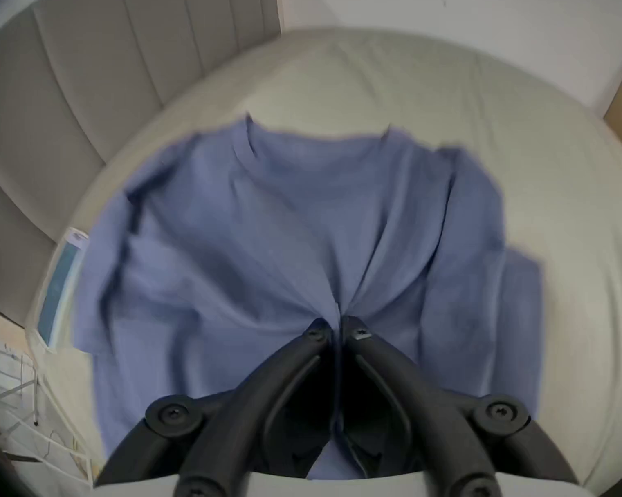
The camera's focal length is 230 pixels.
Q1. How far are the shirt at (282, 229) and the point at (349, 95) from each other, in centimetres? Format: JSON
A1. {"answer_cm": 23.8}

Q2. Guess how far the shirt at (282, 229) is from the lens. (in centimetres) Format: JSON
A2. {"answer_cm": 17.7}

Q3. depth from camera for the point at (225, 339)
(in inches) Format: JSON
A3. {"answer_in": 5.8}

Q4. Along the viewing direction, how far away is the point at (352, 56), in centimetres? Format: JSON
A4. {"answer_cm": 37.4}

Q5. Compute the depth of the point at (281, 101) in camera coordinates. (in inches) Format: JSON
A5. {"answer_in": 11.3}

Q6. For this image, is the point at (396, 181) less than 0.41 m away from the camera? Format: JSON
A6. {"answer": true}

